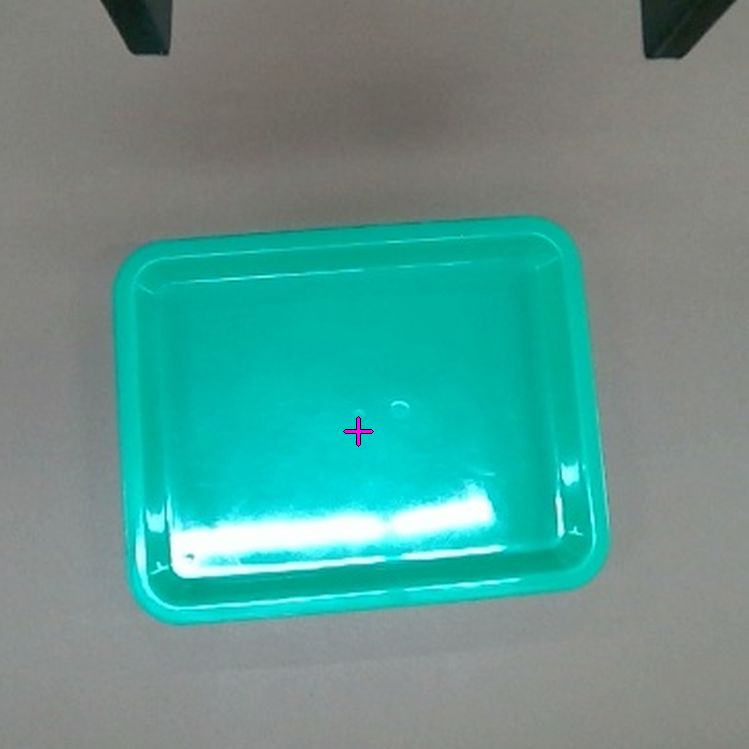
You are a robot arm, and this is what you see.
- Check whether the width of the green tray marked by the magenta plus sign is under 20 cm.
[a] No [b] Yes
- a
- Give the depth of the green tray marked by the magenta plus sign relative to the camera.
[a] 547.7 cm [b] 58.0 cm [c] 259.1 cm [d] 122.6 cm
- b
